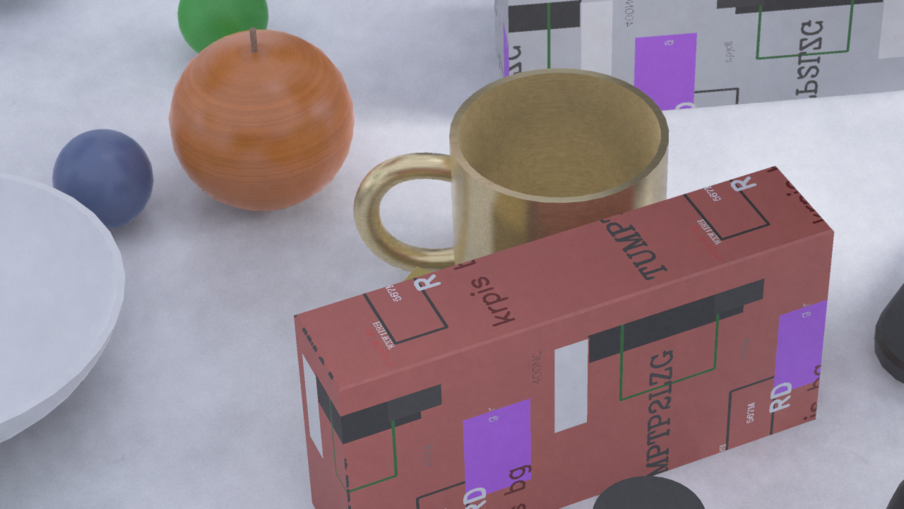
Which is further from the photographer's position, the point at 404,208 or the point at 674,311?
the point at 404,208

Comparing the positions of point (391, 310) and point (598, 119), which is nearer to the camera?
point (391, 310)

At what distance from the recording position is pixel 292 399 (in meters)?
0.864

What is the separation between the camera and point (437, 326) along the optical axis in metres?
0.758

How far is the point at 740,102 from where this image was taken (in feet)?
3.248

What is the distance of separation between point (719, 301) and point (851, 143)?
20.6cm

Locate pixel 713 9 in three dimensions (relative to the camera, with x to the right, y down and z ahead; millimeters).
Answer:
(106, -100, 957)

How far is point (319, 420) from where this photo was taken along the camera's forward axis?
0.775m

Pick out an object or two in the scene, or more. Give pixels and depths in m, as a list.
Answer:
- ball (105, 175): 0.914 m

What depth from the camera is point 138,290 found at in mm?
912

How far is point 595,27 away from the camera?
0.957 meters

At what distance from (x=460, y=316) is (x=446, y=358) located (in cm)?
1.9

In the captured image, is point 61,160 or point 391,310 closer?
point 391,310

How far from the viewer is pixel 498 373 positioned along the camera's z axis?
2.504 feet

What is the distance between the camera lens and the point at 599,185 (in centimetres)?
91.0

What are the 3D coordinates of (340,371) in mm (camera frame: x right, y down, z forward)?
(-35, 37, 744)

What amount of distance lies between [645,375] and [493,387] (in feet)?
0.193

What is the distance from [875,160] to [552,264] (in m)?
0.231
